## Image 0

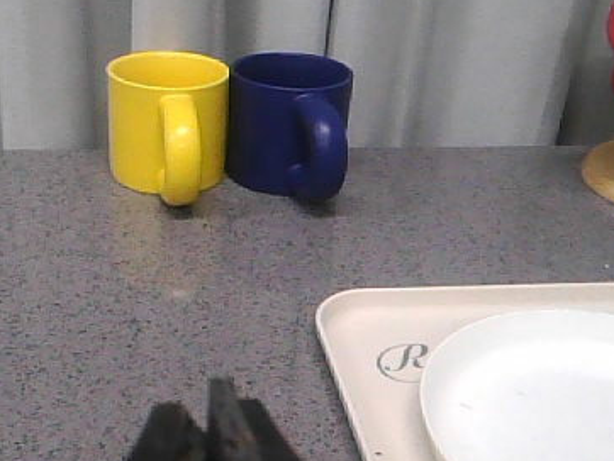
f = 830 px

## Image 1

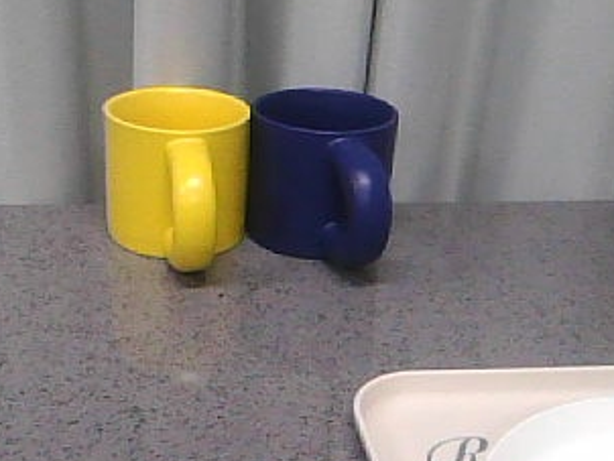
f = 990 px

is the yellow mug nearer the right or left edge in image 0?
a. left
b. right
a

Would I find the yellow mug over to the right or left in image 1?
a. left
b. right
a

